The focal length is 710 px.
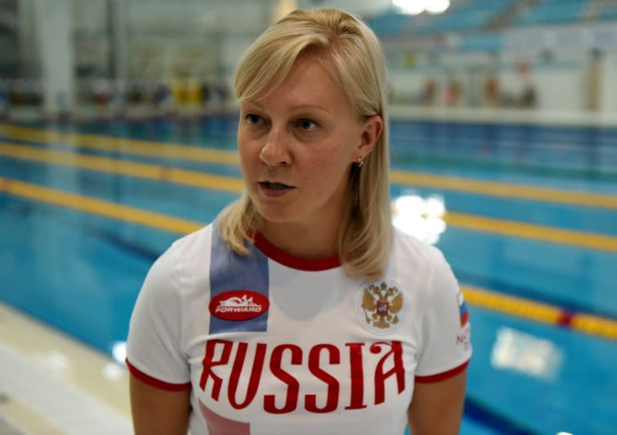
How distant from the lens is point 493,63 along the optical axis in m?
19.7

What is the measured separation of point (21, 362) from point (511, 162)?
28.0ft

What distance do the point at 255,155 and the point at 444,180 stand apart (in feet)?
26.8

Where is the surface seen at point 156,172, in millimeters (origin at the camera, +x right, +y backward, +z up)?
(-2197, -10289, 649)

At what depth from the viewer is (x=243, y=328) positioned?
1362 mm

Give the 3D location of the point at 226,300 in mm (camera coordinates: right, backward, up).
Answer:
(-158, -1379, -160)

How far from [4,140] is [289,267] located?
14.8 meters

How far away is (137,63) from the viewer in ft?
76.7

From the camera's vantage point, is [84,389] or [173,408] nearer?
[173,408]

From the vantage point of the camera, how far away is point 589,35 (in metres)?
14.4

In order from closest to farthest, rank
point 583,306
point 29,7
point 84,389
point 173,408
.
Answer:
1. point 173,408
2. point 84,389
3. point 583,306
4. point 29,7

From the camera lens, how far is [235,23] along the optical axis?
2469 cm

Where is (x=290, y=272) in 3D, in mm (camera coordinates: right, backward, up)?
(-36, -1405, -108)

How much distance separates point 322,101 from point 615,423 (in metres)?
2.51

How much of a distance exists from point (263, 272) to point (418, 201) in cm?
660

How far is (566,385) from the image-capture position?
346 cm

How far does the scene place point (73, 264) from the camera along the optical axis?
5609mm

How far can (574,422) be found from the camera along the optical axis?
3129 mm

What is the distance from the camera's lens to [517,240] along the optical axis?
620 cm

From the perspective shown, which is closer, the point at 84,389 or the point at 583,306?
the point at 84,389

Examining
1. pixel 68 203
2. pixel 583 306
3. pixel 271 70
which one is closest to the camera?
pixel 271 70

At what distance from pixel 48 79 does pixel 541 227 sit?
16.5 metres
